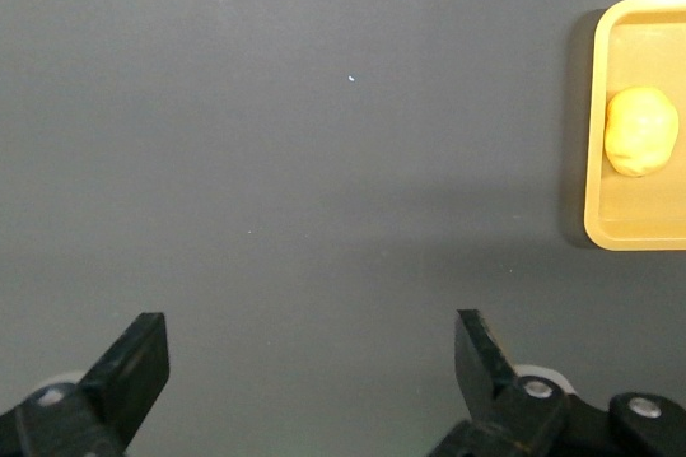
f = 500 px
Are my fingertips within 0.63m of the potato? Return a boolean.
true
